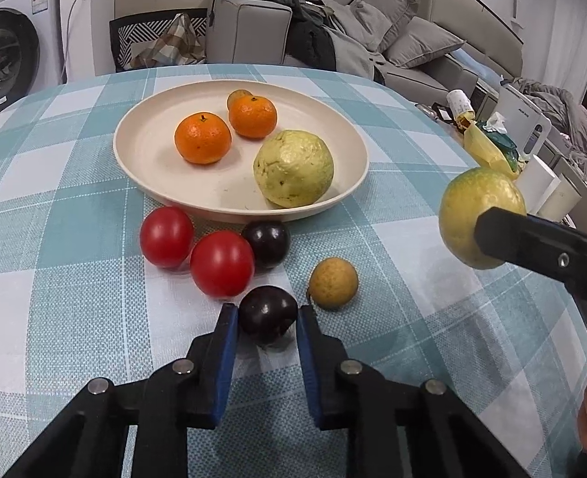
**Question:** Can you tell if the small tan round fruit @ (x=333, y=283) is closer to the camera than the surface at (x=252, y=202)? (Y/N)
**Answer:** Y.

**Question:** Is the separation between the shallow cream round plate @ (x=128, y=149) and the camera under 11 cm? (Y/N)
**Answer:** N.

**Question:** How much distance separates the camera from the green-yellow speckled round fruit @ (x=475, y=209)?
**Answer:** 10.2 cm.

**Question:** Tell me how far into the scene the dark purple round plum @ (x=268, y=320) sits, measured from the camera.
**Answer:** 11.4 cm.

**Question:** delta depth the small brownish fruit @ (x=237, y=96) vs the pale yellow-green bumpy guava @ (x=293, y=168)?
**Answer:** 8.1 cm.

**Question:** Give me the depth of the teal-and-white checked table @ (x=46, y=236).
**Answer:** 12.8 cm.

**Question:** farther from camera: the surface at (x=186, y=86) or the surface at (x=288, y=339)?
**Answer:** The surface at (x=186, y=86).

